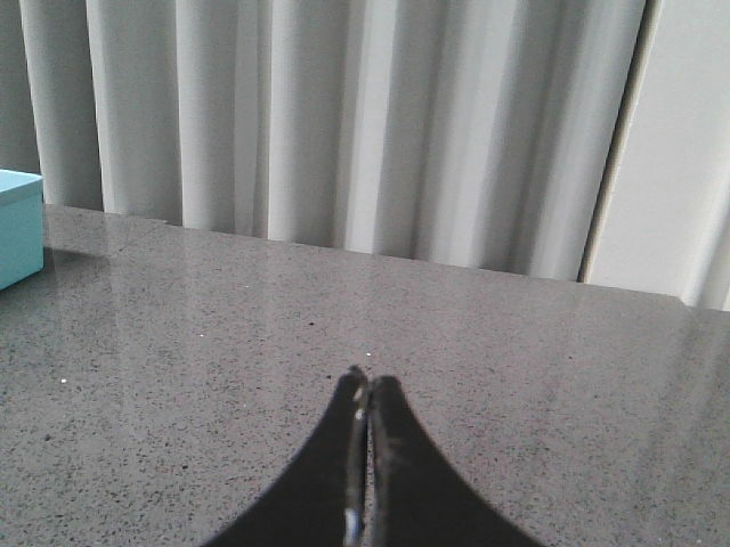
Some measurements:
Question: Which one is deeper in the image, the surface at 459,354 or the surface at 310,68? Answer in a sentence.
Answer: Given the surface at 310,68 and the surface at 459,354, the farther one from the lens is the surface at 310,68.

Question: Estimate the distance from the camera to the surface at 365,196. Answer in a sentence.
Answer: The range from the camera to the surface at 365,196 is 73.3 cm.

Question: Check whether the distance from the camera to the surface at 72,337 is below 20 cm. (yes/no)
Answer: no

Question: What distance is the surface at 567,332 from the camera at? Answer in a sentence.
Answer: From the viewpoint of this photo, the surface at 567,332 is 58.6 cm away.

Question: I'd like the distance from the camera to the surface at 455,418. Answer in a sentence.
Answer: Along the camera's viewing axis, the surface at 455,418 is 43.7 cm out.

